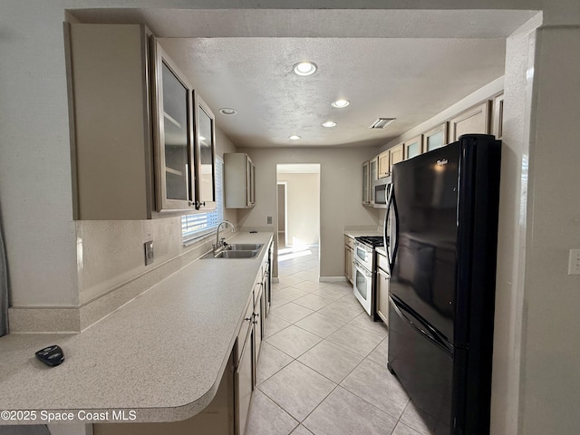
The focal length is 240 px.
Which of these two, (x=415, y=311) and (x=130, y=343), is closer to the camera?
(x=130, y=343)

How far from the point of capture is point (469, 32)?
112cm

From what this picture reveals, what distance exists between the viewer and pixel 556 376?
113cm

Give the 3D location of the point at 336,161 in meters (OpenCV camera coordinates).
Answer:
(0.82, -0.98, 4.26)

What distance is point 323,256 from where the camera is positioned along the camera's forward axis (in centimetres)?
433

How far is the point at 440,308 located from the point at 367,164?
2981mm

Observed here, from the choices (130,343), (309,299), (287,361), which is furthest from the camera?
(309,299)

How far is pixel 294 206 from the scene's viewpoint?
773 centimetres

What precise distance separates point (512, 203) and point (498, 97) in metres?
0.86

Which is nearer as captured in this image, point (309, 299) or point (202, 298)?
point (202, 298)

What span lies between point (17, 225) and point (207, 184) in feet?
3.12

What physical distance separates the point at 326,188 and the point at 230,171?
1.74 m

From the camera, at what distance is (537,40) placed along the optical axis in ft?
3.46

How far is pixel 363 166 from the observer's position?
164 inches

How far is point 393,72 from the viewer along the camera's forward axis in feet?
5.65

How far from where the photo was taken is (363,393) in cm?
179

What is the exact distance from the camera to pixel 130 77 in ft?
3.15

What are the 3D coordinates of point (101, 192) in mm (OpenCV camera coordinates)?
(-773, -102, 993)

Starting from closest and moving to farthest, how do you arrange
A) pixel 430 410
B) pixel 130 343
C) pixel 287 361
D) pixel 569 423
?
pixel 130 343
pixel 569 423
pixel 430 410
pixel 287 361

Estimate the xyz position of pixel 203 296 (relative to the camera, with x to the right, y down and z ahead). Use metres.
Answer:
(-0.49, 0.45, 1.38)

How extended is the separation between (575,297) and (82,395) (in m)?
1.95

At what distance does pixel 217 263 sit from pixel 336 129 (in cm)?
222
